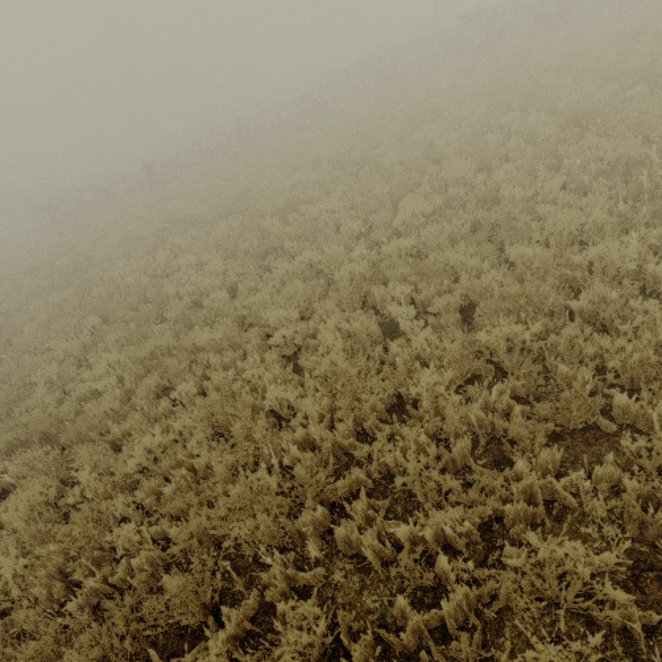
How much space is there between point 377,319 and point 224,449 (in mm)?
3122

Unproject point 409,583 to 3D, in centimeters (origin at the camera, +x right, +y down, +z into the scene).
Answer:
(61, 201, 329)

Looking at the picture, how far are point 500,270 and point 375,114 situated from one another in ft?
49.2

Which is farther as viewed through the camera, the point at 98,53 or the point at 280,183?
the point at 98,53

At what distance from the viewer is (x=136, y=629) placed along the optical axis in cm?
339

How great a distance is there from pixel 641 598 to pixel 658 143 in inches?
272

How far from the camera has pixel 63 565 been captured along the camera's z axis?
14.1ft

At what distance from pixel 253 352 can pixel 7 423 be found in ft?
16.9

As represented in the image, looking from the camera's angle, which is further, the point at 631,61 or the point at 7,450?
the point at 631,61

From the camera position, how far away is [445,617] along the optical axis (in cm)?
312

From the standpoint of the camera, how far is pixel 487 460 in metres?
4.21

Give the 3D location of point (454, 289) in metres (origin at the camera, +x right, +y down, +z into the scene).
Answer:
(1.80, -0.60, 6.51)

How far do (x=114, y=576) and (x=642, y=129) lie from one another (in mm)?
10635

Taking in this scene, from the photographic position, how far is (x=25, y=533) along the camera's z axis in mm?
4540

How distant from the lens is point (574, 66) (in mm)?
14167

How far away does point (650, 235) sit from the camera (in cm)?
538

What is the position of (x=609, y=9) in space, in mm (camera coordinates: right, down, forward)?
(12446, -14411, 21178)

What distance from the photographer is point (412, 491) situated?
376cm

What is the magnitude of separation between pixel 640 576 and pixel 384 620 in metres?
1.86

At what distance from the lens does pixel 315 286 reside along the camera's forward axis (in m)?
7.95

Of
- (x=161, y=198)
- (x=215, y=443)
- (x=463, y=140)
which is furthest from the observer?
(x=161, y=198)

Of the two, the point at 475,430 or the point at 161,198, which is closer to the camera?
the point at 475,430

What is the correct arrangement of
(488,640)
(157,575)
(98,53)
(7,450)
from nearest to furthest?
(488,640), (157,575), (7,450), (98,53)
